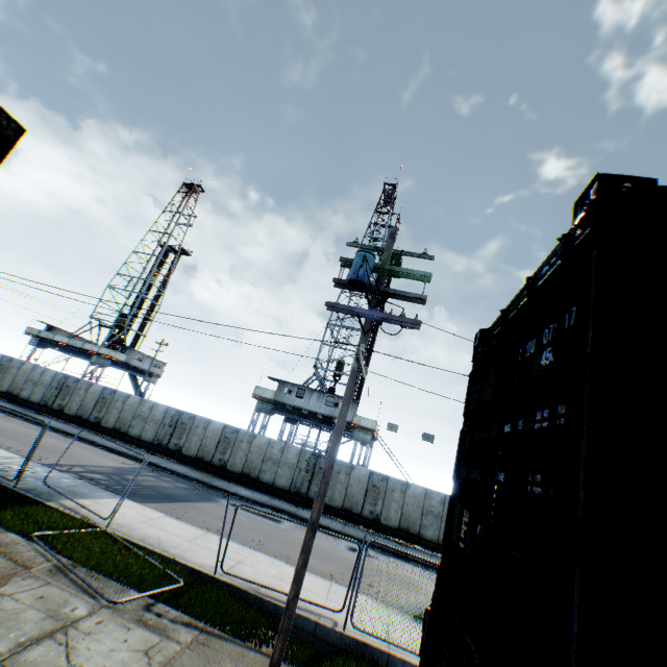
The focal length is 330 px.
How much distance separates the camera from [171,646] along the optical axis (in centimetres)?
616

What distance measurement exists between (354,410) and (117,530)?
63.3ft

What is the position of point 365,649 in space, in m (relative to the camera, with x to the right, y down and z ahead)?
(0.79, 7.82, 8.24)

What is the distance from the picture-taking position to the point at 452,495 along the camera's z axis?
11.8 feet

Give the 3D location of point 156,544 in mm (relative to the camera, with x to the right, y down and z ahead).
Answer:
(-5334, 6373, 10070)

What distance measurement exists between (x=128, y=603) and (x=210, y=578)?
2.67m

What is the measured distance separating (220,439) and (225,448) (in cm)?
80

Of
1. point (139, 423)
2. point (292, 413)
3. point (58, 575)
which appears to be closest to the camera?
point (58, 575)

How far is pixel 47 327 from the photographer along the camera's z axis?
140 ft

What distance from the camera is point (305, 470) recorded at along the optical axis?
22672 mm

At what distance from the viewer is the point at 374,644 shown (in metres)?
8.28

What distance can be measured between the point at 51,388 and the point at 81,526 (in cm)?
2388

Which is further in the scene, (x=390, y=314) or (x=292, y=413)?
(x=292, y=413)

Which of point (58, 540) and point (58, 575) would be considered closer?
point (58, 575)

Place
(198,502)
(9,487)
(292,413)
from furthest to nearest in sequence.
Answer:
(292,413)
(198,502)
(9,487)

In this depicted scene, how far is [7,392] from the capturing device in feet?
91.8

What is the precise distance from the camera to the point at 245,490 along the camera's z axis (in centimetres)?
2141

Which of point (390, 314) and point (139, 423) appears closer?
point (390, 314)

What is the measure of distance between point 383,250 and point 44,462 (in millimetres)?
17908

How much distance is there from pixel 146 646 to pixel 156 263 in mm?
48227

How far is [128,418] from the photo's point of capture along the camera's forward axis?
25.7 metres

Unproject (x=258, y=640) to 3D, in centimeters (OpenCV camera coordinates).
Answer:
(-162, 669, 727)

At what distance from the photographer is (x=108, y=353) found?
1494 inches
